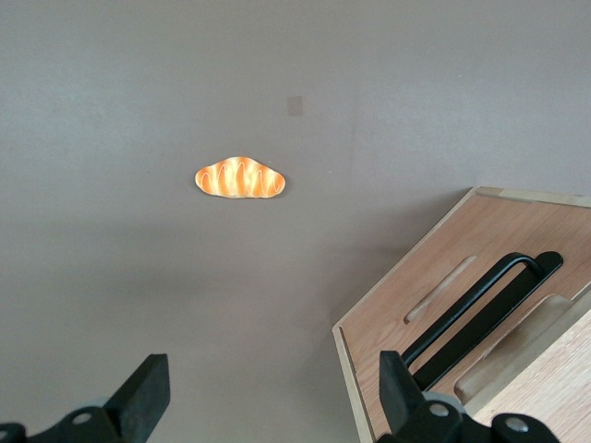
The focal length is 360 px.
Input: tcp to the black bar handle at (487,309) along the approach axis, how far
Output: Something like 179 mm.
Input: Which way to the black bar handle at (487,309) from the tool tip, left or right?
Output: The answer is right.
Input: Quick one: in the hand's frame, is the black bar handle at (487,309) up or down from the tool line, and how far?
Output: It's 60 mm down in the gripper's frame.
